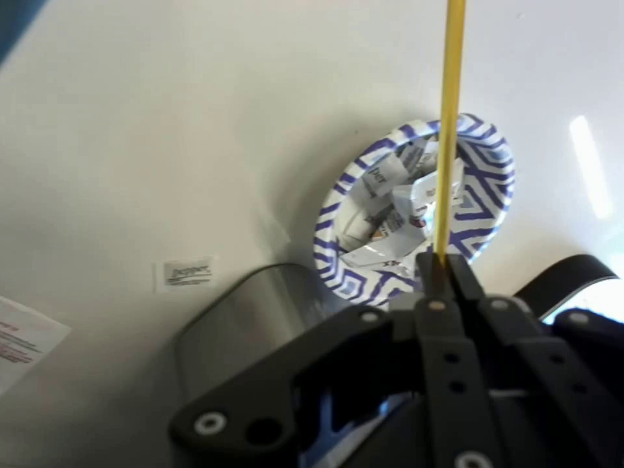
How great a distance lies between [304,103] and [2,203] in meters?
0.163

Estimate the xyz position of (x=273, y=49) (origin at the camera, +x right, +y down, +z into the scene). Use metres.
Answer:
(-0.020, -0.096, 0.251)

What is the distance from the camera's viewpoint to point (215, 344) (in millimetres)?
321

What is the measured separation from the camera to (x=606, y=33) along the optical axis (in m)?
0.316

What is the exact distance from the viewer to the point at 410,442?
81 mm

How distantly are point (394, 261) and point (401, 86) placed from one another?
0.118m

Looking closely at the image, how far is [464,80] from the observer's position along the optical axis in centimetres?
30.1

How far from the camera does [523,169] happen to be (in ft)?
1.209

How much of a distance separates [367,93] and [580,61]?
16.4 centimetres

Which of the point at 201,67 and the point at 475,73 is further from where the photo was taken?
the point at 475,73

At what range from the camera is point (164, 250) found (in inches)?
11.86

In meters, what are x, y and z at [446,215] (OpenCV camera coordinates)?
(0.047, -0.006, 0.163)

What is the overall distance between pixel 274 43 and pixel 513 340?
20.2cm

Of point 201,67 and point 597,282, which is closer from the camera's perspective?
point 201,67

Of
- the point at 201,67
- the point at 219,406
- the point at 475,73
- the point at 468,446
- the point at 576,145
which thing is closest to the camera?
the point at 468,446

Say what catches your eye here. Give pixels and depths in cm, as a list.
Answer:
- thin yellow stick (451, 97): 15.3 cm
- bowl (494, 172): 31.7 cm

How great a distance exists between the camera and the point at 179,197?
0.932ft

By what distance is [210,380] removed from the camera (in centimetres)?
30.7
